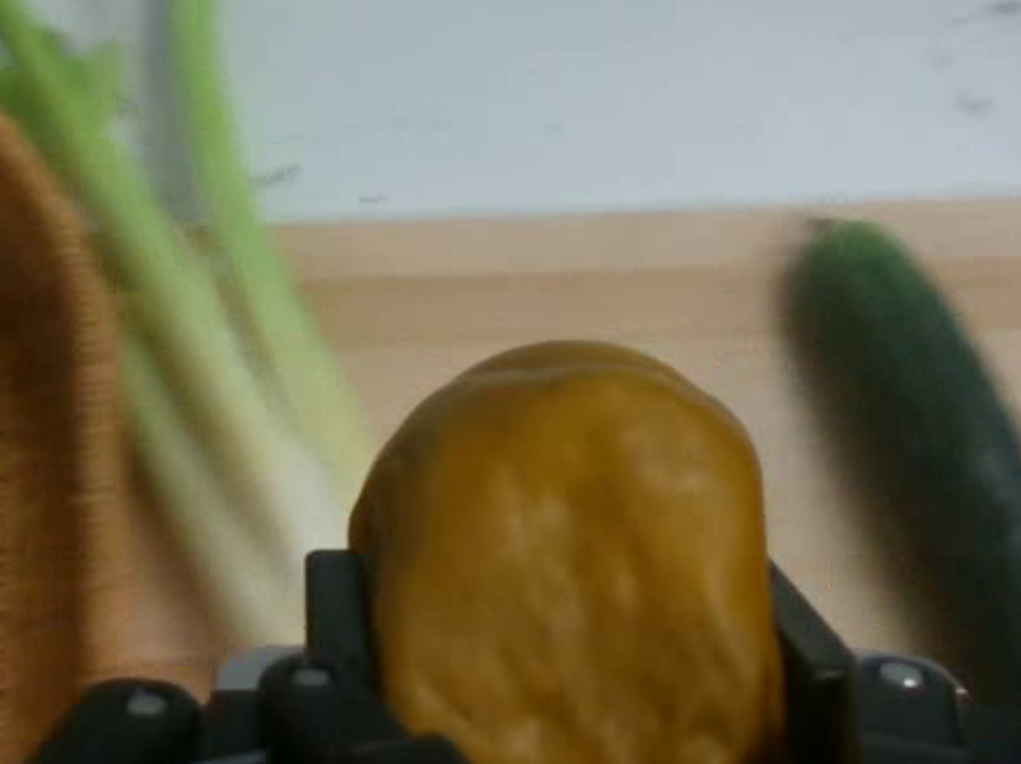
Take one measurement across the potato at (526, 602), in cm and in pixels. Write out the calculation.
Actual size ≈ 4.2 cm
Endpoints: (375, 619), (768, 576)
Size in pixels = √((768 − 375)² + (619 − 576)²) = 395 px
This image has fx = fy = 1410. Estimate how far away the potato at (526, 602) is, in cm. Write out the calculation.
Distance from the camera = focal length × actual size / size in pixels = 1410 × 4.2 / 395 = 15.0 cm
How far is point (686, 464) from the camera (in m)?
0.15
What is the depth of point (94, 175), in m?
0.43
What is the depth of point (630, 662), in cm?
14.6
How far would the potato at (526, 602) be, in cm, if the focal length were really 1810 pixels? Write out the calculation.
Distance from the camera = focal length × actual size / size in pixels = 1810 × 4.2 / 395 = 19.2 cm
